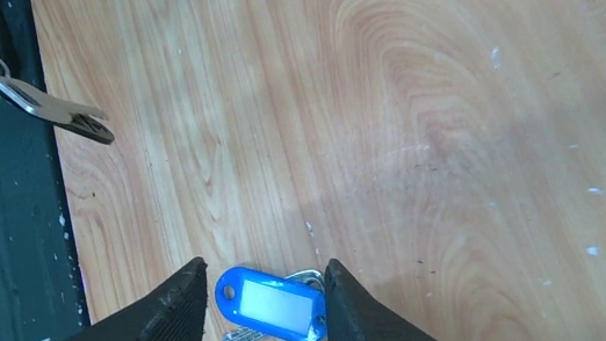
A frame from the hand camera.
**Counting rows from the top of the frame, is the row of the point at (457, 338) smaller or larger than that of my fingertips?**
larger

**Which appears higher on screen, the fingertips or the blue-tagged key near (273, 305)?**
the fingertips

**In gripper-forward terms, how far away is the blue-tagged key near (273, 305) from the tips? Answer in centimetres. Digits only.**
1.0

